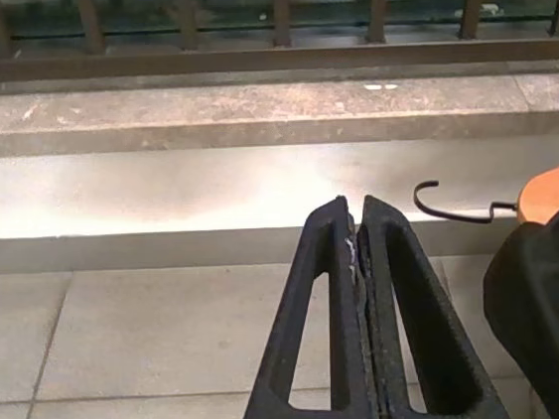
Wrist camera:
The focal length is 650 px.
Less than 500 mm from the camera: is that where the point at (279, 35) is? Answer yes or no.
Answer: no
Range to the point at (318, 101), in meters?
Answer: approximately 0.877 m
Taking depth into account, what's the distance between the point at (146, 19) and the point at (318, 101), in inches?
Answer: approximately 10.2 in
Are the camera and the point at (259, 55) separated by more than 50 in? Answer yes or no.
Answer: no
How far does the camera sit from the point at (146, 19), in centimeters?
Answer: approximately 90.3 cm
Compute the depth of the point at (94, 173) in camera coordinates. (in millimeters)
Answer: approximately 924 mm
